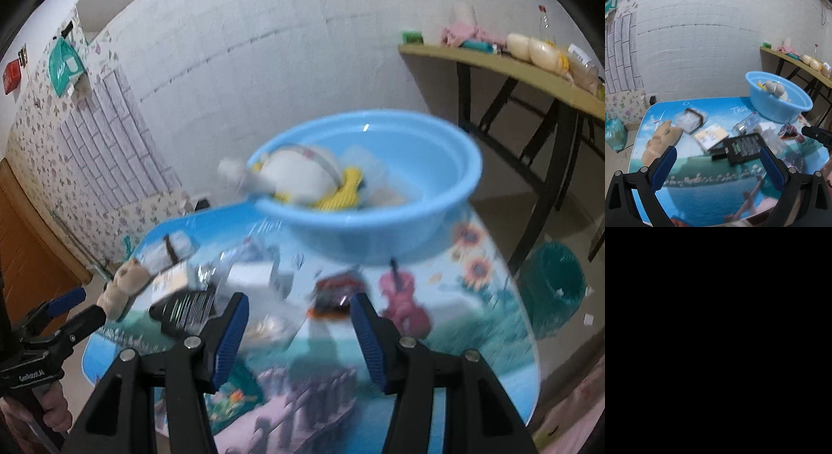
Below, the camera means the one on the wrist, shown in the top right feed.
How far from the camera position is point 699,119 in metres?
0.24

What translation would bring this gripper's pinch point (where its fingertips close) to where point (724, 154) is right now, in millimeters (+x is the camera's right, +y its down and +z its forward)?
(13, 37, 60)

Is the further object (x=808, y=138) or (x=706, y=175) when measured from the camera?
(x=808, y=138)

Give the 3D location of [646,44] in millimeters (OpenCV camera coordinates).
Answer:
(-451, -440, 460)

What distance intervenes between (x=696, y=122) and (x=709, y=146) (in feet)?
0.22

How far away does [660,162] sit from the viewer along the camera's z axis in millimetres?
74

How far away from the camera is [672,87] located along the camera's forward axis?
0.72m

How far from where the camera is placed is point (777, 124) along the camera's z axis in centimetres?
29.9

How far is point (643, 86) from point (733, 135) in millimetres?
747

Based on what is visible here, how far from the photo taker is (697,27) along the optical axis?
1.628 ft

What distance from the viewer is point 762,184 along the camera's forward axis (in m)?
0.16

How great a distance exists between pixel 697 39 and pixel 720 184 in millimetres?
723

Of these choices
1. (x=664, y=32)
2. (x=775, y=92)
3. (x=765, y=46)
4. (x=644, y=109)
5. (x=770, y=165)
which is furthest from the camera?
(x=644, y=109)

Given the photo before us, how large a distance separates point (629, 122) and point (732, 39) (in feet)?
3.75

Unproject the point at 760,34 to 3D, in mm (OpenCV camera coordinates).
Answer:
(314, -594, 596)

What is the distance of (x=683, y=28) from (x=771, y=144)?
0.72 metres

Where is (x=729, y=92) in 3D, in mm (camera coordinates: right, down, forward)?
(91, -175, 891)

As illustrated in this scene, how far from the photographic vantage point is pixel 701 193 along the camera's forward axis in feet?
0.47

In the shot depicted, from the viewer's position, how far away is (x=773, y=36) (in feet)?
2.01

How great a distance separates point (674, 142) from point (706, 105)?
0.526 feet

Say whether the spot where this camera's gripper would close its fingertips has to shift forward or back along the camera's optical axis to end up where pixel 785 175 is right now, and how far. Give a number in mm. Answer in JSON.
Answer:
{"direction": "back", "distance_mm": 71}

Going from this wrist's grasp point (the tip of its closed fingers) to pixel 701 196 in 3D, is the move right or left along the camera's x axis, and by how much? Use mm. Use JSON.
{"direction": "left", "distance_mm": 28}

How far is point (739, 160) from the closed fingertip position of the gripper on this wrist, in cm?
7.9

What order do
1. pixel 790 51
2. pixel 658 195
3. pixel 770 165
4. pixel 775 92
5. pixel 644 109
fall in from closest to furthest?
pixel 770 165 < pixel 658 195 < pixel 775 92 < pixel 790 51 < pixel 644 109

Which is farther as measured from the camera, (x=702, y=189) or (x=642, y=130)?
(x=642, y=130)

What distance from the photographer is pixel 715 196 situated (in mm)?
141
